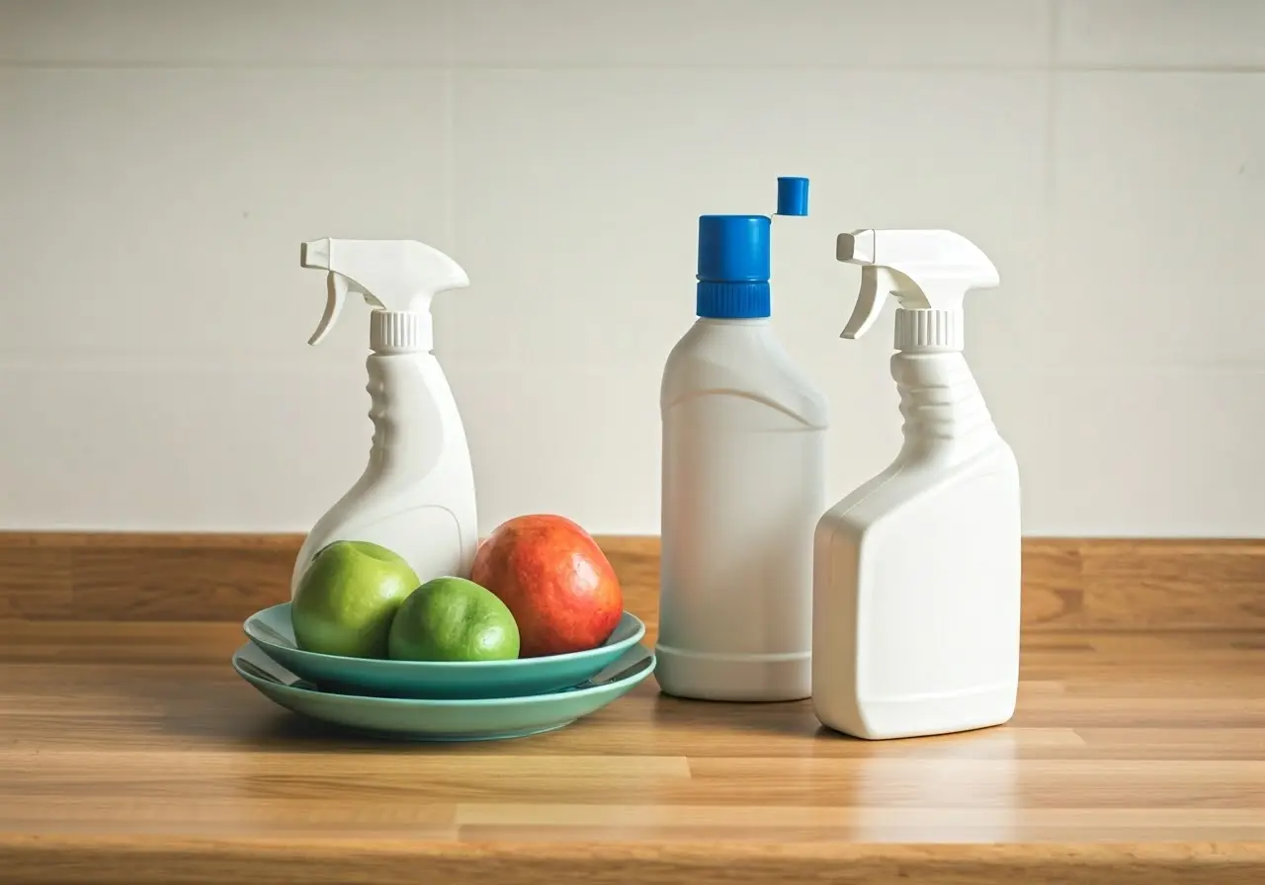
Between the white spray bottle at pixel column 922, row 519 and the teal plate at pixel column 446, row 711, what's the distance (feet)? 0.9 ft
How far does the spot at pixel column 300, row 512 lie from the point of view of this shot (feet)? 4.8 ft
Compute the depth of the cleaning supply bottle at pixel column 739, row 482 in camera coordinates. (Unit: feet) 4.0 ft
